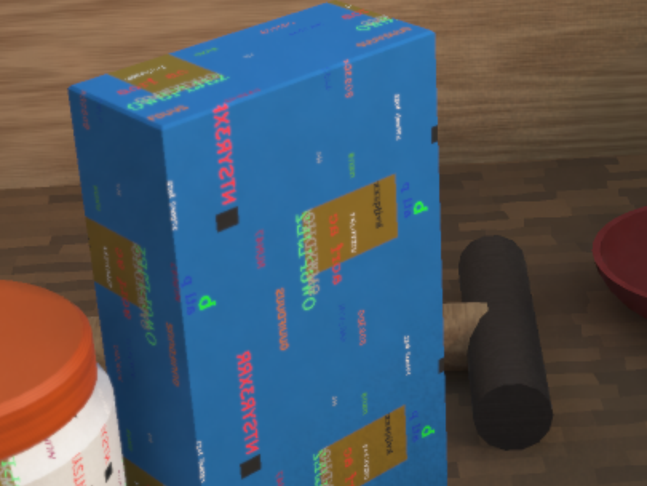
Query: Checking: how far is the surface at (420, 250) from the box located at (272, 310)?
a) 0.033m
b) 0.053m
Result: b
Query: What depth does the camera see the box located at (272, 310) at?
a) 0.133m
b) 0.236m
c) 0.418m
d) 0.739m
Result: c
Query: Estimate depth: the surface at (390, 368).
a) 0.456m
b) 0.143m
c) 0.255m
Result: a
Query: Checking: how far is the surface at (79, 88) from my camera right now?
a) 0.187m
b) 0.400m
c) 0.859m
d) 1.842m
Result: b
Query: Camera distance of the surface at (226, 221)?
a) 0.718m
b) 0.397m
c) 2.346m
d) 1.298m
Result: b
